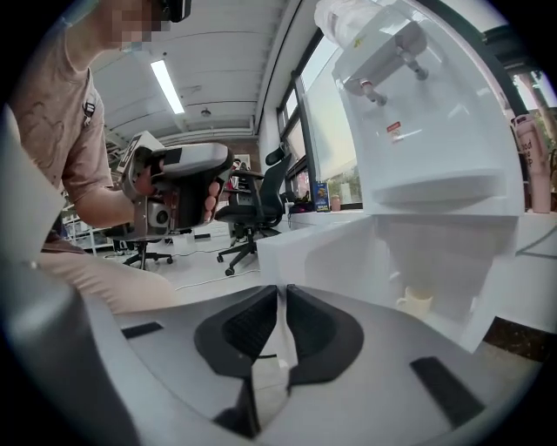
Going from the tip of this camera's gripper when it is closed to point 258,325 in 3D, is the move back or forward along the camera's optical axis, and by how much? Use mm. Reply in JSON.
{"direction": "back", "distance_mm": 30}

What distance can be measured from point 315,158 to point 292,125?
0.94 m

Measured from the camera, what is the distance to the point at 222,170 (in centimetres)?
14.2

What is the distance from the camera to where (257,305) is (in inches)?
3.08

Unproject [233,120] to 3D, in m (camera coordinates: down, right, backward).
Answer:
(-2.463, -1.173, -2.660)

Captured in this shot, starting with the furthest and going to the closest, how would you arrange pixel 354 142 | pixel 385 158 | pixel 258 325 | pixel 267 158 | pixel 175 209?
pixel 267 158 → pixel 354 142 → pixel 385 158 → pixel 175 209 → pixel 258 325

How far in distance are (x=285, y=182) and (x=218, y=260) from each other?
1.70 metres

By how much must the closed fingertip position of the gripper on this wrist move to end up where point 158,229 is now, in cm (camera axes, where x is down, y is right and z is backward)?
(-4.2, -15.1, -2.7)

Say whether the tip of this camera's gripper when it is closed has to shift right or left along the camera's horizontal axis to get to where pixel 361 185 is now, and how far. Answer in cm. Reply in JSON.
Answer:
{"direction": "right", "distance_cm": 19.4}

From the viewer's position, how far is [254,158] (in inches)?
122.66

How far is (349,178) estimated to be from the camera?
1.11 m

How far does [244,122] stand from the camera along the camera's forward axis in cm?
281.6

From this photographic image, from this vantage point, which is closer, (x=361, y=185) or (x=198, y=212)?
(x=198, y=212)

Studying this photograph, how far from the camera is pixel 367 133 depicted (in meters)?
0.24

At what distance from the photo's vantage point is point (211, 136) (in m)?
2.63

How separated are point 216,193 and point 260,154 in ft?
10.87

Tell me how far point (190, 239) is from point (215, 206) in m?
2.89

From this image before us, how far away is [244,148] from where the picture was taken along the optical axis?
3037mm

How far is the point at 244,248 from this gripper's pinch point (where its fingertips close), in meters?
1.06

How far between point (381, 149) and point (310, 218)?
2.957ft

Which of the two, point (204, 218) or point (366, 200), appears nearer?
point (204, 218)

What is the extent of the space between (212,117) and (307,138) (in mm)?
2538

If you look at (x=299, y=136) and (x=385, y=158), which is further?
(x=299, y=136)

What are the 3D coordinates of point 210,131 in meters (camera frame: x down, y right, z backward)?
(-2.084, -1.650, -2.475)

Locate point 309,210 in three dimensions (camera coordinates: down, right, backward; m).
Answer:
(-0.128, 0.326, -1.523)

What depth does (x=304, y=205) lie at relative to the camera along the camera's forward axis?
1.54 meters

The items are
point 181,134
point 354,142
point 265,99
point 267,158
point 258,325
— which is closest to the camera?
point 258,325
